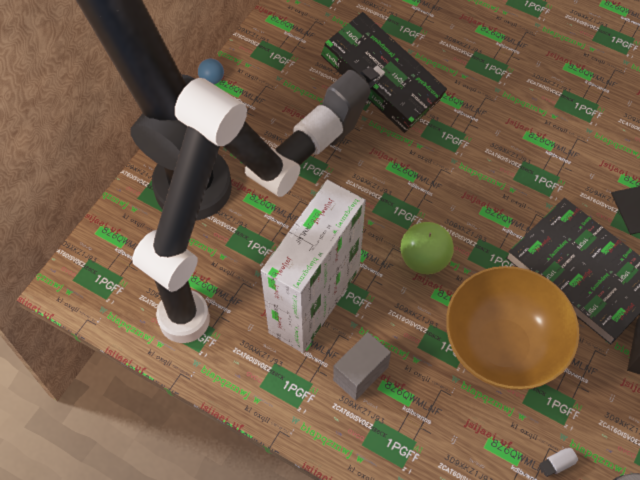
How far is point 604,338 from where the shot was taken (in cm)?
130.0

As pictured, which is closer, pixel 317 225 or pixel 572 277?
pixel 317 225

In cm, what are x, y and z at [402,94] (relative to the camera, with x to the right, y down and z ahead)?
(12.6, -22.2, 138.9)

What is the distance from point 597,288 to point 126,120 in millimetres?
847

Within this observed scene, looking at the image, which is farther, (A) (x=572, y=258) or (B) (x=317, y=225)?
(A) (x=572, y=258)

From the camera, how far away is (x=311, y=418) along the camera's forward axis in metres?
1.245

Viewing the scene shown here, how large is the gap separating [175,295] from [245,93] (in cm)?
45.3

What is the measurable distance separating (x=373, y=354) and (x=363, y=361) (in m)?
0.017

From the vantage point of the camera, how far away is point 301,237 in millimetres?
1147

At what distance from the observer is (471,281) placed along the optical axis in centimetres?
127.7

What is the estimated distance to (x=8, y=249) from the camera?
1.458m

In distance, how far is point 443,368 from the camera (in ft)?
4.197

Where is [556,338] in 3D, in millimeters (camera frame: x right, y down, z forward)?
(331, 138, 1273)

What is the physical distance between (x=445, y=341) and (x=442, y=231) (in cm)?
15.8

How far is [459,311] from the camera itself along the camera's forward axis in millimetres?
1285

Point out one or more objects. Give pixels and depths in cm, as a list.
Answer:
- ball (211, 70): 148.1 cm
- block (361, 366): 121.7 cm

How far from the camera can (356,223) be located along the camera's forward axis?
1.192 m

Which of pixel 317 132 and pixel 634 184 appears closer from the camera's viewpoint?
pixel 317 132
